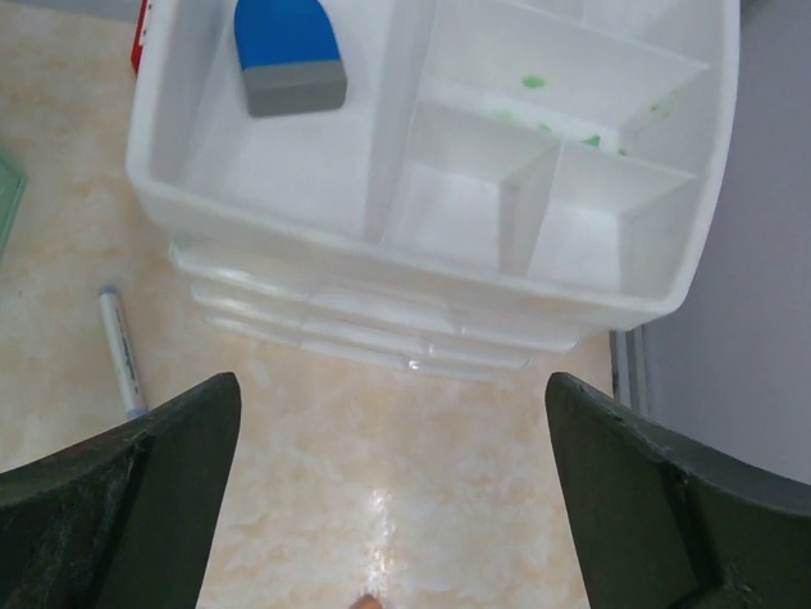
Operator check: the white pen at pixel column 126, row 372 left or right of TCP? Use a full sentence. In the photo, the white pen at pixel column 126, row 372 is found to the left of the gripper.
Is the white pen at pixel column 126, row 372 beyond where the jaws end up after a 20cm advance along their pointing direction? No.
